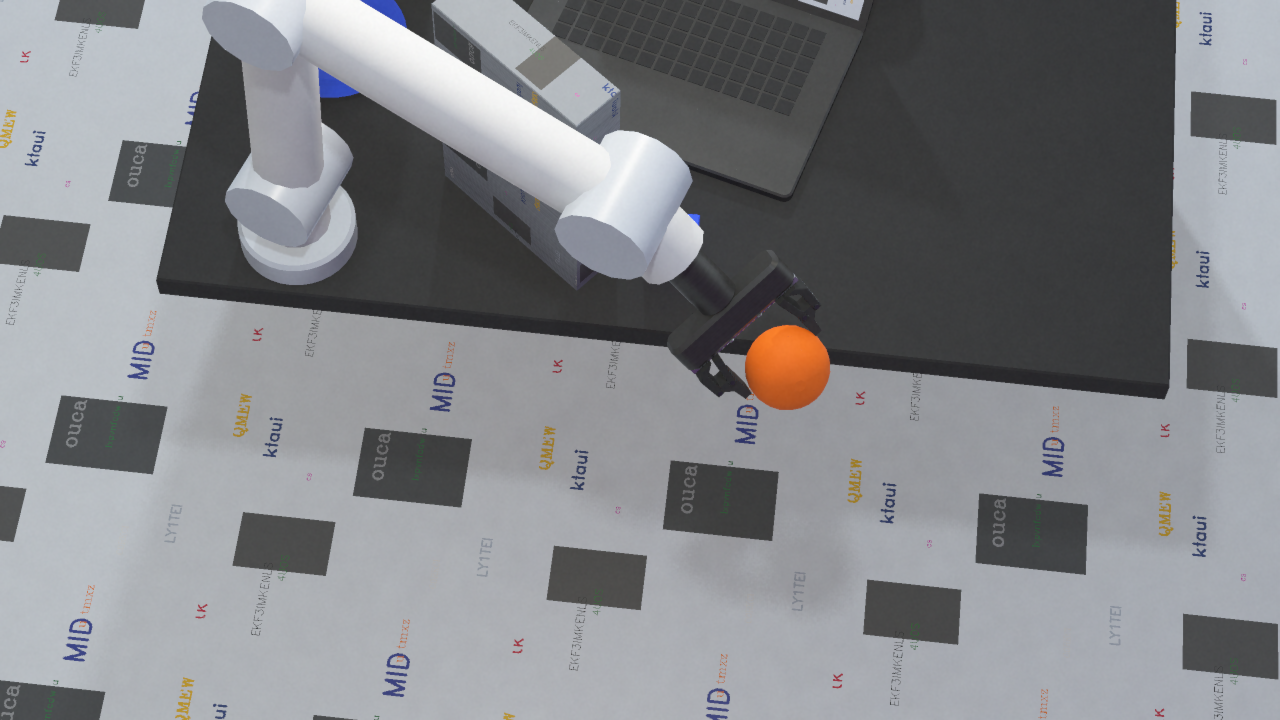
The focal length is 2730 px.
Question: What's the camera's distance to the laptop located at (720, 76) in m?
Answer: 2.80

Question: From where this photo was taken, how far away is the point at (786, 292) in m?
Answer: 2.45

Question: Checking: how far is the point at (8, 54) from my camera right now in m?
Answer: 3.70

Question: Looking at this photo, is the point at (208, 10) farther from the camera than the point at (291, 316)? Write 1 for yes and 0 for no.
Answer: 0

